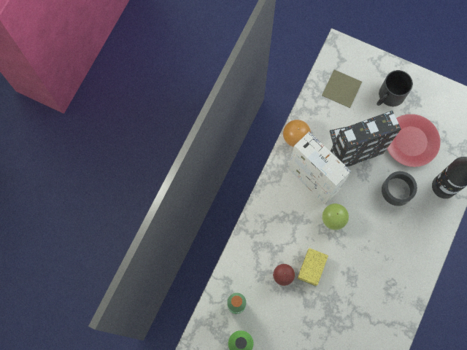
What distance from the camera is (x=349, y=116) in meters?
2.126

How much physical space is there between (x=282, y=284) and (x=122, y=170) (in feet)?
4.092

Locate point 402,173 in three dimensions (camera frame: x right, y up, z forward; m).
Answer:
(0.496, 0.003, 2.029)

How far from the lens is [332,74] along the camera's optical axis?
2.159m

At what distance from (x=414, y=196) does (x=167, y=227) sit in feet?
2.480

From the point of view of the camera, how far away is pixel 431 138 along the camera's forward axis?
2.097 meters

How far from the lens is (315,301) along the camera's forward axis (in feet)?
6.495

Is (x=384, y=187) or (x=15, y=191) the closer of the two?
(x=384, y=187)

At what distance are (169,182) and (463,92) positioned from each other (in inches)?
37.90

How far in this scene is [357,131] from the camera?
6.118ft

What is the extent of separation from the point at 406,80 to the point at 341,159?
35.1 centimetres

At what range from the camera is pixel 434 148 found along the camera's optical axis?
2087 millimetres

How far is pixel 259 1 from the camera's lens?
2060 millimetres

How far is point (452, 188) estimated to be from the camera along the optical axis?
76.63 inches

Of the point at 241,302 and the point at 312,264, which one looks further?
the point at 312,264

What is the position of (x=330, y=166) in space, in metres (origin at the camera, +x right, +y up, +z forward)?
(0.260, 0.022, 1.846)

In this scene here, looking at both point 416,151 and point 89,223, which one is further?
point 89,223
